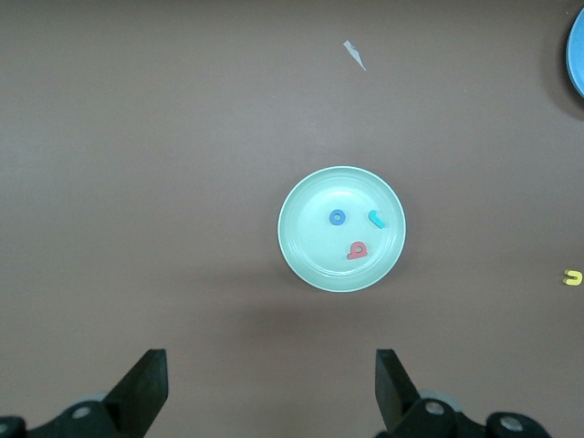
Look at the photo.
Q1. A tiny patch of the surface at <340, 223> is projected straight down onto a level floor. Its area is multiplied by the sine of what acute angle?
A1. About 86°

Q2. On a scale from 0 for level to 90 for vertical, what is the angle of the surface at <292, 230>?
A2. About 25°

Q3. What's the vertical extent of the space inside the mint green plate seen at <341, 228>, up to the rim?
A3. About 0.8in

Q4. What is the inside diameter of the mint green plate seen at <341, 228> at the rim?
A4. About 7.3in

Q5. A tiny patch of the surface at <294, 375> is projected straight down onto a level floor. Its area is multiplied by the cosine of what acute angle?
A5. About 0°

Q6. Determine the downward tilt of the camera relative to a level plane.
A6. About 85°

